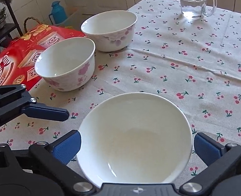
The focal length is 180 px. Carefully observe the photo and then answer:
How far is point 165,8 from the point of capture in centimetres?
46.8

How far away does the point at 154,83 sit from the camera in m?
0.288

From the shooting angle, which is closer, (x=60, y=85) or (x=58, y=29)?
(x=60, y=85)

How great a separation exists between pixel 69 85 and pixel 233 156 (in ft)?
0.827

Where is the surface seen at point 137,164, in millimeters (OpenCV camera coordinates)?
(14, 58, 154)

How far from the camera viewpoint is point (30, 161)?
3.29 inches

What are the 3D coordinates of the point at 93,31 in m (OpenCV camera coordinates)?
(-0.058, -0.137, 0.368)

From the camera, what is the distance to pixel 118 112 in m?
0.184

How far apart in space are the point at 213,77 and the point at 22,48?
0.551 metres

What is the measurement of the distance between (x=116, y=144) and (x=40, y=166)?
10.5 cm

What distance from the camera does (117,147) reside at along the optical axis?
0.569 ft

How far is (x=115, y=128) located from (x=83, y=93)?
13.5 cm

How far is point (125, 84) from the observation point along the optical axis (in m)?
0.298

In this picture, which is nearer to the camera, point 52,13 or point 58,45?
point 58,45

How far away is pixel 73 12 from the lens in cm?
166.2

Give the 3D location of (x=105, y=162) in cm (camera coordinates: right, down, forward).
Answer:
(-1.5, 6.0, 16.5)

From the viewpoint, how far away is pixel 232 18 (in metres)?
0.390

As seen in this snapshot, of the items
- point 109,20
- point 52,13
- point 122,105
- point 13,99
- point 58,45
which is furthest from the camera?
point 52,13

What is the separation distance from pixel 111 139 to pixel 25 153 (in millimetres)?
103

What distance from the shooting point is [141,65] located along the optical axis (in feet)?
1.052

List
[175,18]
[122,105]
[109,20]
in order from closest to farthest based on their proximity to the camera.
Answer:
[122,105]
[109,20]
[175,18]

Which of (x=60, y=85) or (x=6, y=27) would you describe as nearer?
(x=60, y=85)

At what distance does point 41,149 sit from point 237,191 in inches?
3.58
